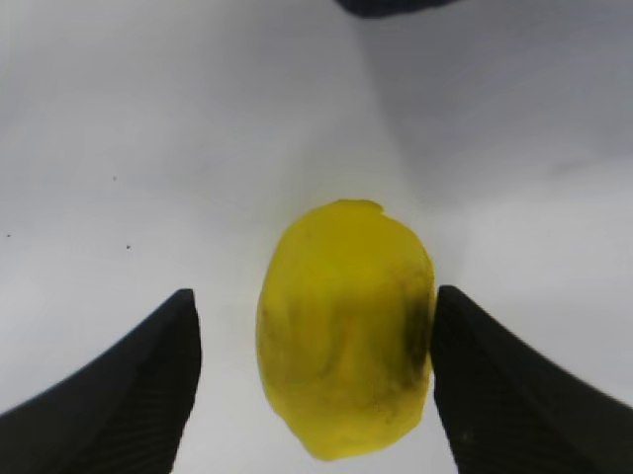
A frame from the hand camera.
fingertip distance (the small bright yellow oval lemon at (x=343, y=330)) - 0.011 m.
